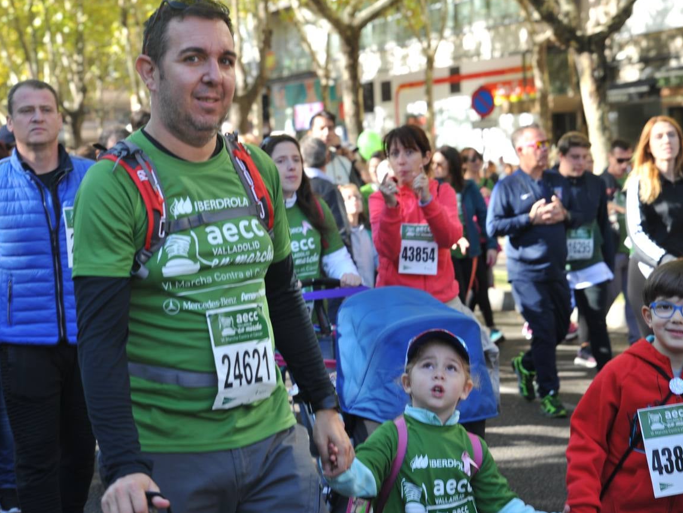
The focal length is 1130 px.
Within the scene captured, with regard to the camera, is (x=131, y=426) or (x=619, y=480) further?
(x=619, y=480)

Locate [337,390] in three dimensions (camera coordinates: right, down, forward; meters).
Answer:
(-0.02, 0.60, 5.02)

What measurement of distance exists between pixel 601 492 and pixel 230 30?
2188 millimetres

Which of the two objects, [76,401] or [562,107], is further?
[562,107]

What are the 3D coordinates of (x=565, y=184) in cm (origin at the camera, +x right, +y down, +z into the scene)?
(172, -55, 864)

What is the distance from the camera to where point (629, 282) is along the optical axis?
306 inches

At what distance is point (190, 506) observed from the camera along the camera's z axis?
9.51 feet

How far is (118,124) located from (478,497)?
607 centimetres

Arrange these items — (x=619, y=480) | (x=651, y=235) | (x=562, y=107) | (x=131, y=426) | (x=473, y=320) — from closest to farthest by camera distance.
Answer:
(x=131, y=426), (x=619, y=480), (x=473, y=320), (x=651, y=235), (x=562, y=107)

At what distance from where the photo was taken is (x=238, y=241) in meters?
2.93

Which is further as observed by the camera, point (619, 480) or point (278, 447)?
point (619, 480)

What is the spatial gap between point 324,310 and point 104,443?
3.61 meters

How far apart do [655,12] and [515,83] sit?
714cm

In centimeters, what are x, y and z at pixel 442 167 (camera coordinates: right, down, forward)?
(98, -87, 1102)

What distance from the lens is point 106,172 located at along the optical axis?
2779 millimetres

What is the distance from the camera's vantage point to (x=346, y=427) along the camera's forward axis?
4.90 m

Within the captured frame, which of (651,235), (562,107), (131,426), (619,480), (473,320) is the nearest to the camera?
(131,426)

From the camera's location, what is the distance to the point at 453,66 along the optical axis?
4010 centimetres

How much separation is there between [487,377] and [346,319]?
70 centimetres

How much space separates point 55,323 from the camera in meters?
4.87

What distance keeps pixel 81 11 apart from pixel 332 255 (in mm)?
28388

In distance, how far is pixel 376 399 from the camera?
470 cm

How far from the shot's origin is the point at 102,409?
2651 mm
